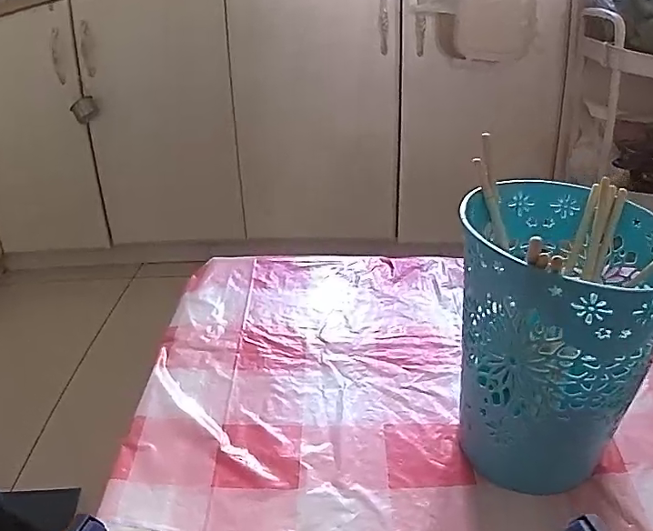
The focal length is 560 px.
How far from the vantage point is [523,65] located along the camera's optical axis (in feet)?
3.713

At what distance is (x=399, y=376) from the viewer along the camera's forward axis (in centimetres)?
41.4

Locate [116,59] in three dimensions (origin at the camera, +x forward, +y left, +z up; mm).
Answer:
(1185, 480, 496)

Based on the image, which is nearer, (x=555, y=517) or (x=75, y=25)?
(x=555, y=517)

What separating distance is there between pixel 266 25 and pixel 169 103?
11.35 inches

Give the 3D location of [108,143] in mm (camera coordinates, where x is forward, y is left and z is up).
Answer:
(1290, 530, 316)

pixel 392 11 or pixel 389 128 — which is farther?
pixel 389 128

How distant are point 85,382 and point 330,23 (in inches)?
36.16

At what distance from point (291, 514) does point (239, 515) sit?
1.22 inches

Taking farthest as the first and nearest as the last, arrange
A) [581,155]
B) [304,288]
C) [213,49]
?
[213,49]
[581,155]
[304,288]

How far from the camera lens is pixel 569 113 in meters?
1.165

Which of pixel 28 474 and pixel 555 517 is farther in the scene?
pixel 28 474

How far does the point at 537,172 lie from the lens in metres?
1.252

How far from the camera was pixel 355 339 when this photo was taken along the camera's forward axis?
0.453 meters

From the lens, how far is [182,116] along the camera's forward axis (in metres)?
1.257

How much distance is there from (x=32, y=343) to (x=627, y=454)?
126.1 centimetres

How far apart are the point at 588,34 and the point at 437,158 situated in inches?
17.95

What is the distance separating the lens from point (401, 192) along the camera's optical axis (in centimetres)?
131.5

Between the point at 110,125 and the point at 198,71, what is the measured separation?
26.0 cm

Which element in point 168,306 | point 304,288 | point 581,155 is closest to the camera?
point 304,288

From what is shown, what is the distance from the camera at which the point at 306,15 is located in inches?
44.57

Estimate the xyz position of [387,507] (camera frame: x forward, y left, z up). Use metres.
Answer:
(0.307, -0.037, -0.142)

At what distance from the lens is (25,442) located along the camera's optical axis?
92.7 centimetres
